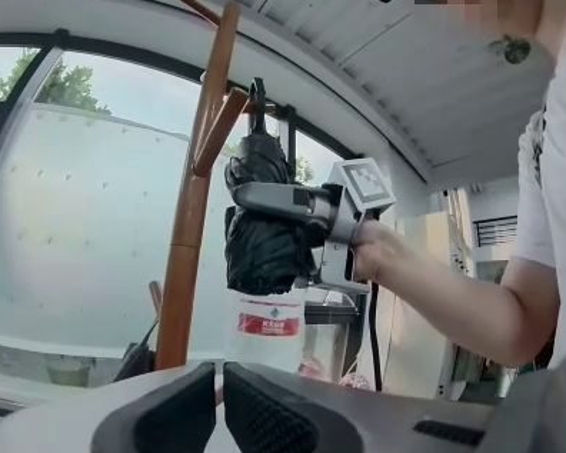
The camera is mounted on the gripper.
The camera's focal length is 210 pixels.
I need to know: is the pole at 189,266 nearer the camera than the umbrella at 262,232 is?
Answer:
yes
